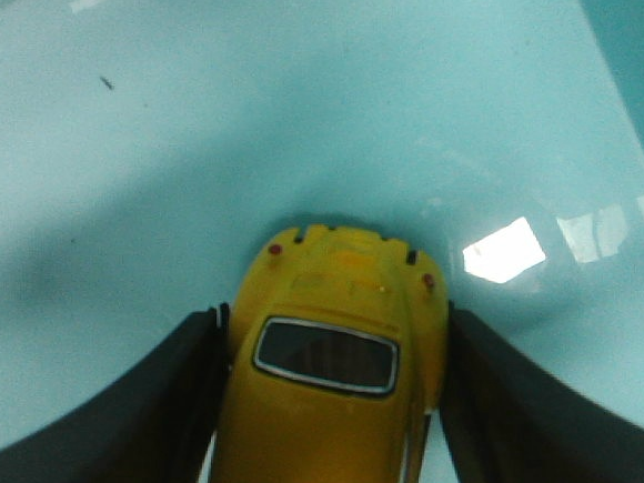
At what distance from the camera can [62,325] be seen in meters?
0.14

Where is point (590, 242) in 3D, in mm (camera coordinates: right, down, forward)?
(66, 0, 133)

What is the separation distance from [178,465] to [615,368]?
107 mm

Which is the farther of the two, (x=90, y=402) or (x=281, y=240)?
(x=281, y=240)

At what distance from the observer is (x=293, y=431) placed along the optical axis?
3.72 inches

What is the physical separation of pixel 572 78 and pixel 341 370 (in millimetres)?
89

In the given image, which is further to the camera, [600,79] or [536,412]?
[600,79]

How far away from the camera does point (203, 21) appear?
0.13m

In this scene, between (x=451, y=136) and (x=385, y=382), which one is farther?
(x=451, y=136)

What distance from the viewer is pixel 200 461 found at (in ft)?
0.35

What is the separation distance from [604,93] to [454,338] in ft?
0.23

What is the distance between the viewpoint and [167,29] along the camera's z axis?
131 mm

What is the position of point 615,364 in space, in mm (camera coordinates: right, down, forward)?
(73, 31, 137)

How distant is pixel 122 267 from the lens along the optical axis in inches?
5.49

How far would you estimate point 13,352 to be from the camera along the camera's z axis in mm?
144

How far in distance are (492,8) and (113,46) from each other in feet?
0.30

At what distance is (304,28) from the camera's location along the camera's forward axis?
0.13 metres

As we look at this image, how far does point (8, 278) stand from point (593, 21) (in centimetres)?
15.6

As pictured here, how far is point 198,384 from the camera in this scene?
0.340 ft

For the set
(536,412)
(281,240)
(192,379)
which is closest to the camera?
(536,412)

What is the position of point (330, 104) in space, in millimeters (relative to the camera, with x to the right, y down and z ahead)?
(2, -33, 131)

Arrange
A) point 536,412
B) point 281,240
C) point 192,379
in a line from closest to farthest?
point 536,412 < point 192,379 < point 281,240
